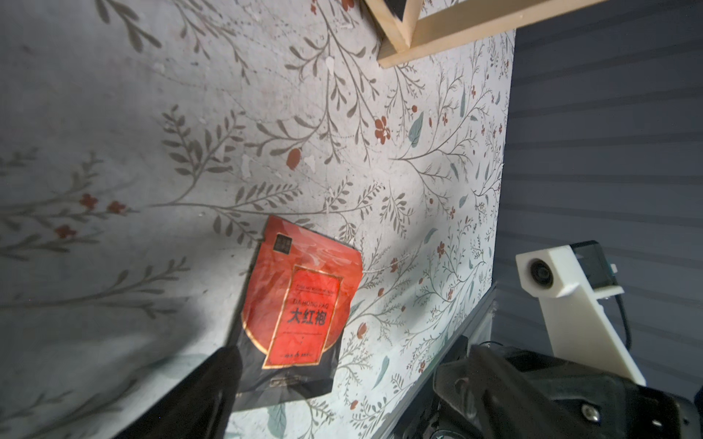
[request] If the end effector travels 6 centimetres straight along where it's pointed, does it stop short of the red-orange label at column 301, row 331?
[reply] No.
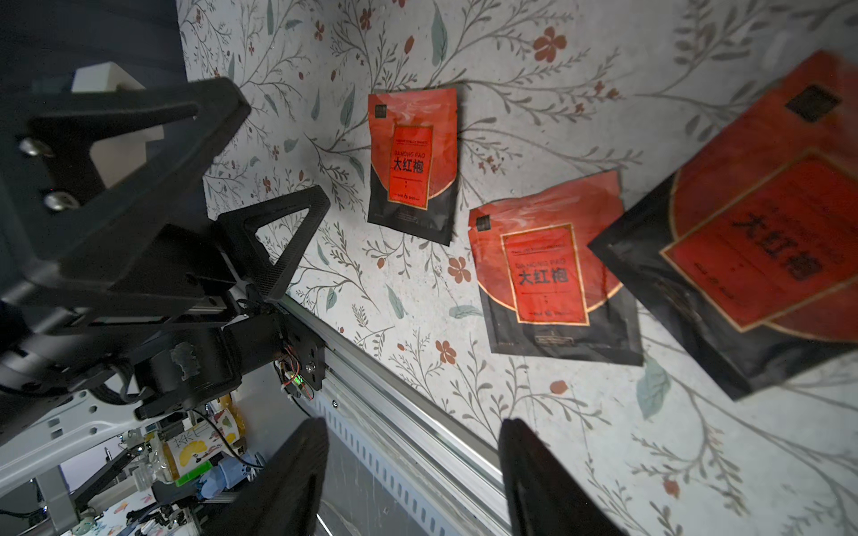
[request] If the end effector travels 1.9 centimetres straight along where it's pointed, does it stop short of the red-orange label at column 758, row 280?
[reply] Yes.
